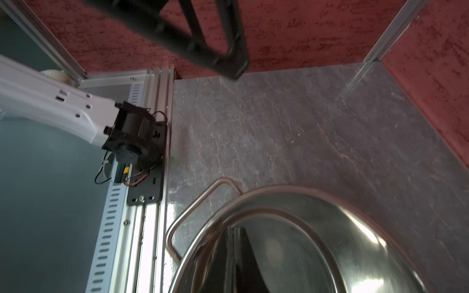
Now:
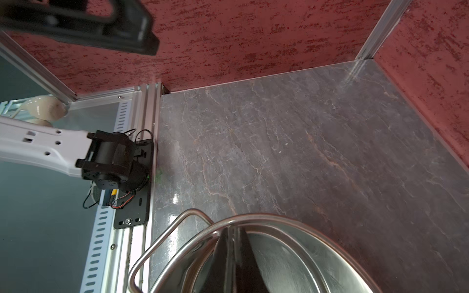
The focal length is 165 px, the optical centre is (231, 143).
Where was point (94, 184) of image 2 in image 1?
[107, 159]
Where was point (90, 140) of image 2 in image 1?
[118, 109]
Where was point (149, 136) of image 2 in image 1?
[162, 118]
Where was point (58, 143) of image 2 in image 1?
[88, 107]
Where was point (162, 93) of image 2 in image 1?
[174, 78]
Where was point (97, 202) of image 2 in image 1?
[108, 179]
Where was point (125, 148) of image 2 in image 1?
[150, 123]
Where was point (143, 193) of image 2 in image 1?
[157, 173]
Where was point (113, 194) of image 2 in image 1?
[126, 172]
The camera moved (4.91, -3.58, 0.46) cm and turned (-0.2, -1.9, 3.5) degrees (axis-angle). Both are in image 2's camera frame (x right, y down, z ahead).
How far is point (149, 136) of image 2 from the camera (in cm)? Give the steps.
Same point in image 1: (162, 118)
Lens distortion: small
With the camera's turn undone = (162, 118) rotated by (0.2, 1.9, -3.5) degrees = (167, 122)
Parallax in x = 167 - 149 = 18 px
Pixels from centre = 167 - 231 = -64 px
Depth = (focal length * move right - pixels from centre * move ahead) / parallax = (165 * 4.91 - (-64) * 0.46) / 18 = (810.15 - (-29.44)) / 18 = 839.59 / 18 = 46.6 cm
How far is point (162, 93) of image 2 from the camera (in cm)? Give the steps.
Same point in image 1: (174, 78)
Lens distortion: small, but non-square pixels can throw off triangulation
Estimated depth: about 55.2 cm
